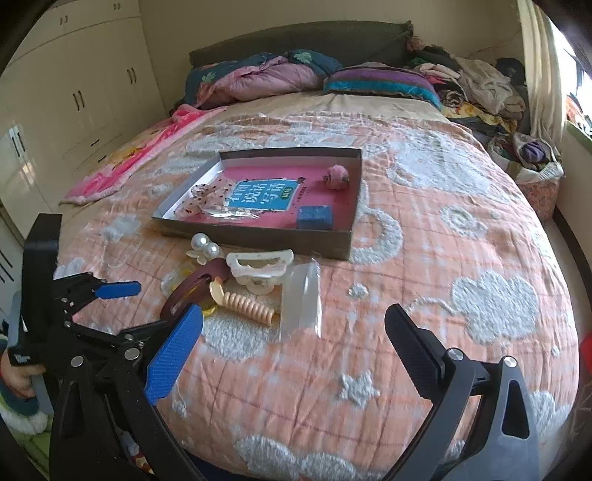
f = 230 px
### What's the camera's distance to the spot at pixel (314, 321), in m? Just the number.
0.200

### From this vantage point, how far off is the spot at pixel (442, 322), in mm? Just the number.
178

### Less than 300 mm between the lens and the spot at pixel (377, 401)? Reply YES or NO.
YES

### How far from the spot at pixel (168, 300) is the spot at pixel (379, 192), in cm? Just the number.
32.4

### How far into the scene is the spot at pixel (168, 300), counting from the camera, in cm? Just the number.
21.8

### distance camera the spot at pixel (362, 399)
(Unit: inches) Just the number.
5.8

